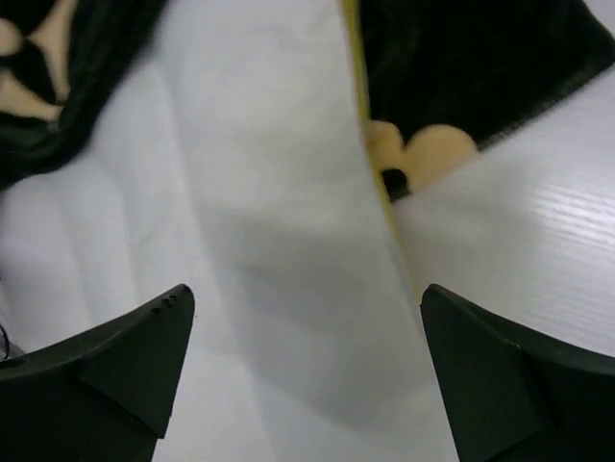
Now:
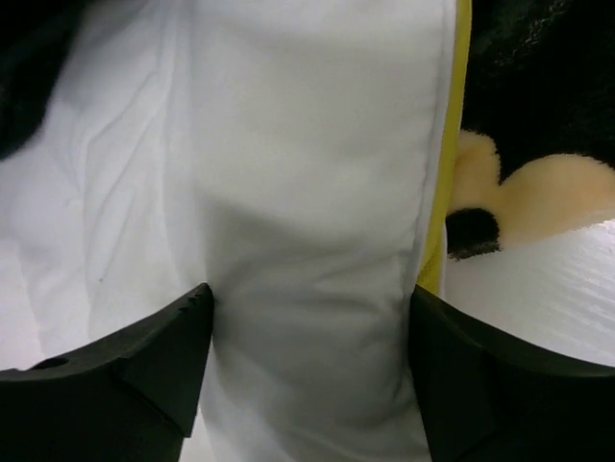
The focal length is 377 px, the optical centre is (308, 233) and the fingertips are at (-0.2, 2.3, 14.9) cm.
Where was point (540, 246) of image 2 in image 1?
[436, 186]
